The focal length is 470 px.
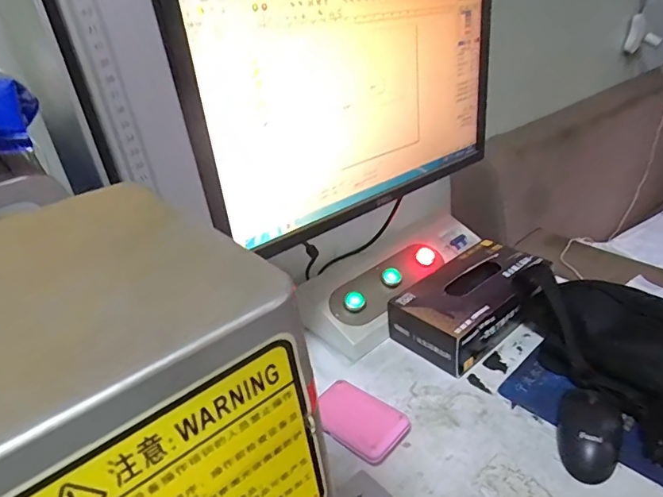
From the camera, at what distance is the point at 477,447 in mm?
495

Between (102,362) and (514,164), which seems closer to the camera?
(102,362)

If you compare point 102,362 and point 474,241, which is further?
point 474,241

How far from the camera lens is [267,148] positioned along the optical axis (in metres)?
0.494

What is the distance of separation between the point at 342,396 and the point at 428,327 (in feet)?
0.442

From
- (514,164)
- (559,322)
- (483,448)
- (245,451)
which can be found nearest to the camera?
(245,451)

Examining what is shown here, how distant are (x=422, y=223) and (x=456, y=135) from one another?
19.1 cm

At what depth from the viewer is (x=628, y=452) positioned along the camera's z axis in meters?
0.454

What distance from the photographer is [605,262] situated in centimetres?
96.8

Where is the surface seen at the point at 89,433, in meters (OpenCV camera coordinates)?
(-0.045, 0.034, 0.092)

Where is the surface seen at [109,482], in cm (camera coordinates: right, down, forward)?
(-4.3, 4.6, 9.8)

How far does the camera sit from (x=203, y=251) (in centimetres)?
13.6

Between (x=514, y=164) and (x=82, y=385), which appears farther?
(x=514, y=164)

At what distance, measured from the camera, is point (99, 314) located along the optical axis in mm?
120

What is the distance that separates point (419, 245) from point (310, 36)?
1.251ft

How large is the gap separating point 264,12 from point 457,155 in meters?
0.351

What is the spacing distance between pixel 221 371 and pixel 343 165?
45.3 cm

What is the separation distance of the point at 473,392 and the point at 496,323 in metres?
0.094

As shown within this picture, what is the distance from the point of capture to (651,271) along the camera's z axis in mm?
937

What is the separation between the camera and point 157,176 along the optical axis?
0.365 metres

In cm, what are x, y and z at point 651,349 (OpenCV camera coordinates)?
(35.0, 11.1, 49.2)

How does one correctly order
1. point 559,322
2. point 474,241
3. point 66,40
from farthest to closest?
1. point 474,241
2. point 559,322
3. point 66,40

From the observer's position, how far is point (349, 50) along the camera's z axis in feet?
1.609
